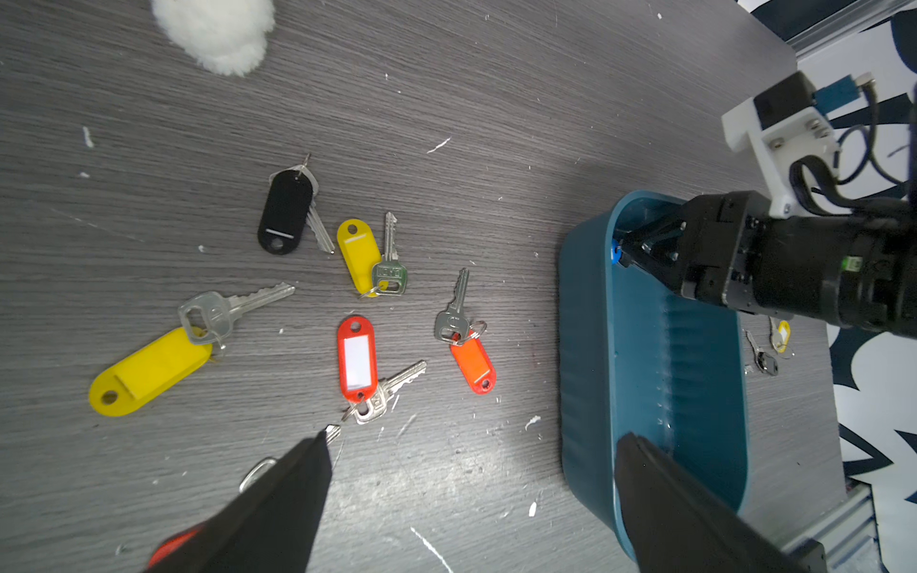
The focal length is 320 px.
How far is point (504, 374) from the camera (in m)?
0.249
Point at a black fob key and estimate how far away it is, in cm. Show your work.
Position in the image: (288, 201)
Endpoints: (274, 253), (297, 169)
Size in the image = sqrt((297 - 274)^2 + (253 - 169)^2) = 87 px
Physical size: about 5.0 cm
Distance = focal length * physical size / size in the image = 320 * 5.0 / 87 = 18.4 cm
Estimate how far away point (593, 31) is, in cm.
33.6
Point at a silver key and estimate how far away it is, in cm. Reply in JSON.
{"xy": [221, 311], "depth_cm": 17.3}
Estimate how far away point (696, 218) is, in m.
0.213
